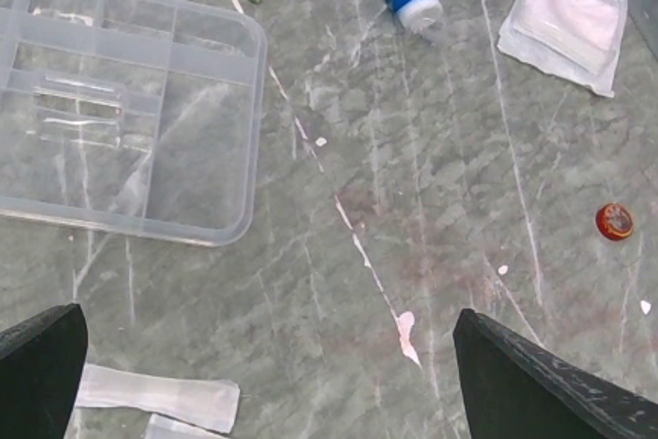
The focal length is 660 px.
- Should the gripper translate right or left in the image frame to decrease separation from the small red cap located at (616, 222)?
= right
- Would the gripper fingertips undershoot the small red cap located at (616, 222) given a forward move of 380 mm?
= Nope.
